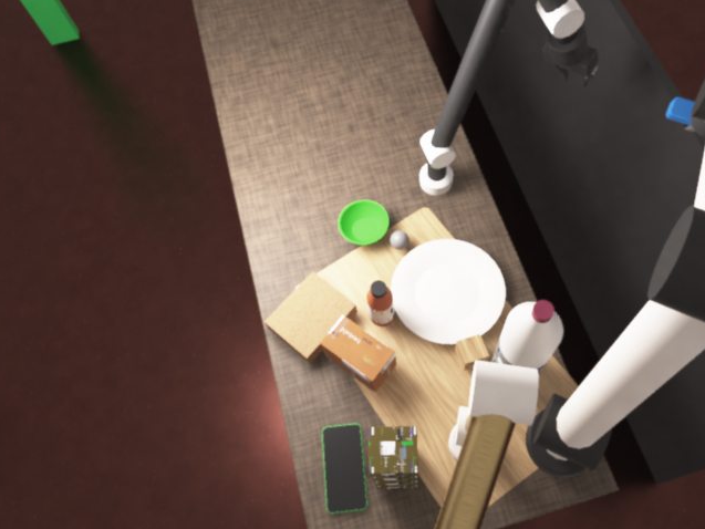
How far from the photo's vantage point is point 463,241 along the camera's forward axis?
4.172 feet

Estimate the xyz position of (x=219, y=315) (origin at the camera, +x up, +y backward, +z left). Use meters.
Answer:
(-0.161, -1.991, 0.414)

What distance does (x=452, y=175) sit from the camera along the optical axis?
1.329 m

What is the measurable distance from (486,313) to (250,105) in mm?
749

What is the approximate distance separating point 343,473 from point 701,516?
3.610 feet

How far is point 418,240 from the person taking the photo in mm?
1306

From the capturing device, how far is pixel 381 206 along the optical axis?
1308 millimetres

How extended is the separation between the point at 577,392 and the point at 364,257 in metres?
0.555

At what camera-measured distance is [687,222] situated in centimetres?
51.6

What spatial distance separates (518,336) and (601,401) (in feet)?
0.599

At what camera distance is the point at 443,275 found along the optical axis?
1263 millimetres

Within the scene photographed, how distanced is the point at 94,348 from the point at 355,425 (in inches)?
45.66

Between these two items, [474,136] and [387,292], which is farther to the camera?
[474,136]

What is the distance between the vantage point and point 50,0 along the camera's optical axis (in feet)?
7.855

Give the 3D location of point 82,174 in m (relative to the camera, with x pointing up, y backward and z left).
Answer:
(0.320, -2.278, 0.954)

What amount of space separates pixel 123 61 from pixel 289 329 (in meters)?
1.759

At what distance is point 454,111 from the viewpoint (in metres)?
1.135

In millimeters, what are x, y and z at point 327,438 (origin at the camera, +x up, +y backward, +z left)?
(-316, -1141, 45)

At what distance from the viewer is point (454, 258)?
127.1cm
